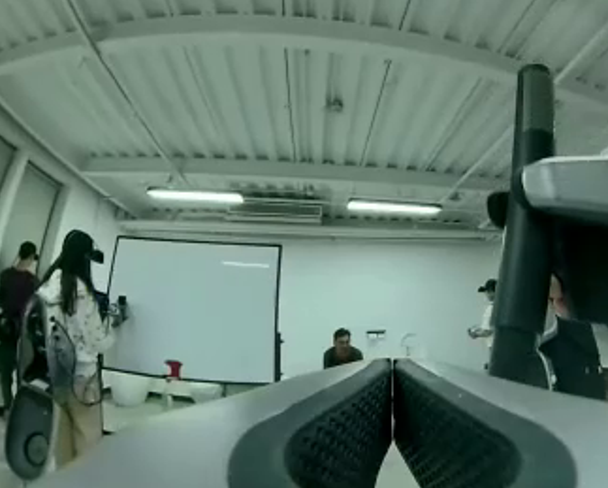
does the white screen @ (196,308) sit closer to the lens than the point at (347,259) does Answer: Yes.
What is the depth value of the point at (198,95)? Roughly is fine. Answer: 8 ft.
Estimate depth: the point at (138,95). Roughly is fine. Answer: 8 ft.
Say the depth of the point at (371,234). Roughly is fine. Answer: 15 ft.
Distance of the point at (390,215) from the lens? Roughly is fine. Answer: 15 ft.
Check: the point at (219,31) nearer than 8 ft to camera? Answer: Yes.
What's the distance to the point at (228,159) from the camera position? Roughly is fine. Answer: 12 ft.
